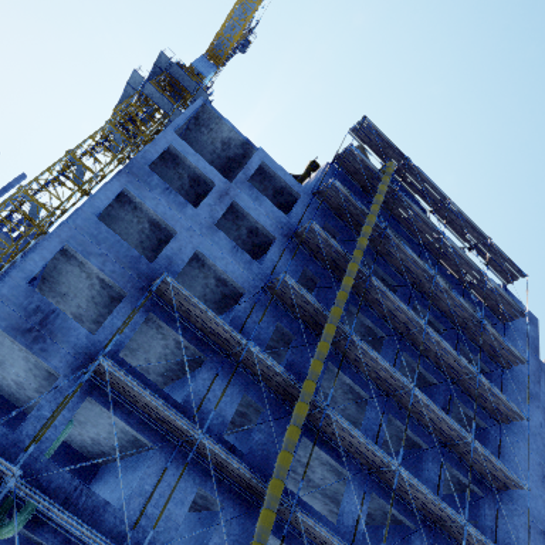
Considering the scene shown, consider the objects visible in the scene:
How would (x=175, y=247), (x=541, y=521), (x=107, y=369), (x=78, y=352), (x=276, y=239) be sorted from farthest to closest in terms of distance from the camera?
(x=541, y=521) → (x=276, y=239) → (x=175, y=247) → (x=78, y=352) → (x=107, y=369)

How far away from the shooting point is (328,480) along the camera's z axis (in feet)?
70.2

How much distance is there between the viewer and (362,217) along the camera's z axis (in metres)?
26.2

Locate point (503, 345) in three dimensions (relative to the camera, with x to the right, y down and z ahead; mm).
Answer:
(13254, 4382, 28780)

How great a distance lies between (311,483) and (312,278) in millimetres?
10066

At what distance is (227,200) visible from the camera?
869 inches

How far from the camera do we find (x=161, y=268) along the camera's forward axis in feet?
58.7

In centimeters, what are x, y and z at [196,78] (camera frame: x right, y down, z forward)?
(-742, -1826, 4321)

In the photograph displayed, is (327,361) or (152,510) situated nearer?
(152,510)

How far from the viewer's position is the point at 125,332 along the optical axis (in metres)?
15.7

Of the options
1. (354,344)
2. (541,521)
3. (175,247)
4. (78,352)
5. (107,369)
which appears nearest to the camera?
(107,369)

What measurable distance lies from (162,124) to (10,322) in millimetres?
31340

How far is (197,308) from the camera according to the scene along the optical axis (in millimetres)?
16579

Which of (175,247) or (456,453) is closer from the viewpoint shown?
(175,247)

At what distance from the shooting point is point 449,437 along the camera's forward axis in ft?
75.4

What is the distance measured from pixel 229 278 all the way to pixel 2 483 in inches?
461

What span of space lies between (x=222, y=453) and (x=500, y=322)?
2465 cm

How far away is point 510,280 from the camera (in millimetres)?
35218

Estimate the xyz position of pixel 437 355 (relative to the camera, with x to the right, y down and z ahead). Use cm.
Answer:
(852, 446, 2538)

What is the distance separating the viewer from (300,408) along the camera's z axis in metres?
16.0

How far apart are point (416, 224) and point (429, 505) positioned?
16538mm

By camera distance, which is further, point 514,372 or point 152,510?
point 514,372

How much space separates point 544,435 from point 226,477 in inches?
911
